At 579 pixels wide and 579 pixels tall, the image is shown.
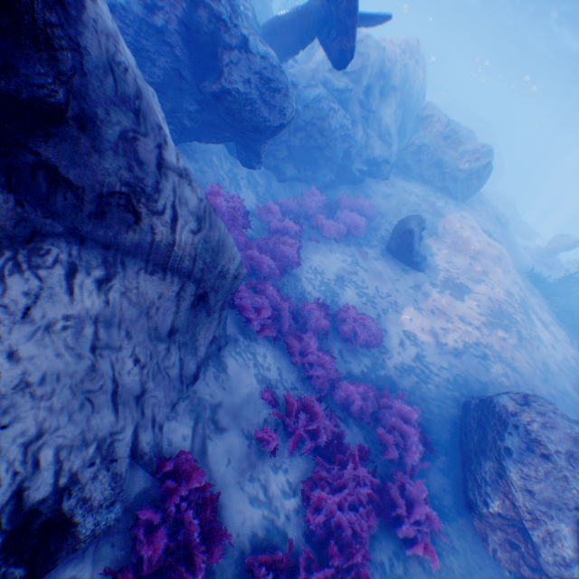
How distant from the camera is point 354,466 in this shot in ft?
17.5

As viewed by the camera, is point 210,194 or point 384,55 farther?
point 384,55

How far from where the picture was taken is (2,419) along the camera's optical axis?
221 cm

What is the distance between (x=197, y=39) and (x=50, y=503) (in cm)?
874

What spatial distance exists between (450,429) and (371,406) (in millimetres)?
2251

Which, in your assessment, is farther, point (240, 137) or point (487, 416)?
point (240, 137)

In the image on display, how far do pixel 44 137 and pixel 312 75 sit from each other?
13.4 meters

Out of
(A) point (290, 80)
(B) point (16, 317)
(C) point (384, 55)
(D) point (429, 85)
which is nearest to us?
(B) point (16, 317)

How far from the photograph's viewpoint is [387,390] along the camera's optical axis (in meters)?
7.91

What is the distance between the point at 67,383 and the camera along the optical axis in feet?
8.74

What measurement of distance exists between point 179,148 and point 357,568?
33.9ft

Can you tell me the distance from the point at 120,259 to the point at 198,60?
22.2ft

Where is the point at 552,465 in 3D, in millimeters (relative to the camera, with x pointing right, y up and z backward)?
(5071, -3395, -5586)

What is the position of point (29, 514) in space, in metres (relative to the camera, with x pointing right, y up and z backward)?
(-1.95, -1.69, -2.17)

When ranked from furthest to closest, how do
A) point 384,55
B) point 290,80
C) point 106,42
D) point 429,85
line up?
point 429,85, point 384,55, point 290,80, point 106,42

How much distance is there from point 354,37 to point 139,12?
5196mm

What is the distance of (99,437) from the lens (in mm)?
2855

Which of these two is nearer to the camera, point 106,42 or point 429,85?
point 106,42

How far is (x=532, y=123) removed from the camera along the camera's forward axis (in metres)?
62.8

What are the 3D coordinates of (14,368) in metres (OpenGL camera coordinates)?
(-2.21, -0.64, -2.33)

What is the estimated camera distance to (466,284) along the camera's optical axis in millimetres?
11234

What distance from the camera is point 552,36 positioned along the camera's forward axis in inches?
1011

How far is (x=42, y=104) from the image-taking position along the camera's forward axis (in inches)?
83.2
